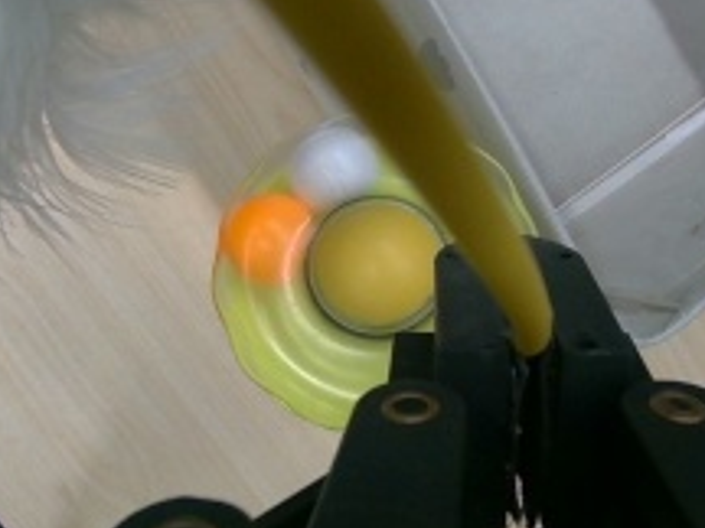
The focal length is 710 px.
Which of the point at (563, 369) or the point at (549, 92) is the shorter distance from the camera? Answer: point at (563, 369)
Which of the point at (197, 151) or the point at (563, 500) is the shorter distance from the camera? Answer: point at (563, 500)
Which of the point at (589, 418) or the point at (174, 366) is the shorter distance from the camera? Answer: point at (589, 418)
